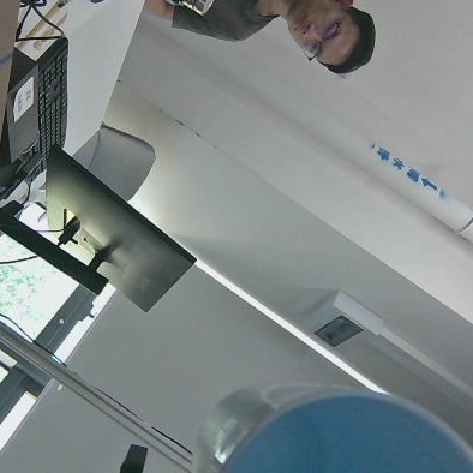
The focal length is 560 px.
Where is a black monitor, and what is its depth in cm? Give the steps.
Pixel: (106, 234)
Edge pixels: (45, 184), (171, 286)
Size in pixels = sqrt((171 - 45)**2 + (286 - 184)**2) = 162 px
Actual size ~ 31.7 cm
Depth = focal length * actual size / size in pixels = 560 * 31.7 / 162 = 109.6 cm
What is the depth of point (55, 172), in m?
1.010
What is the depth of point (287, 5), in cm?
162.9
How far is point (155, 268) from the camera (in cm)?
106.7
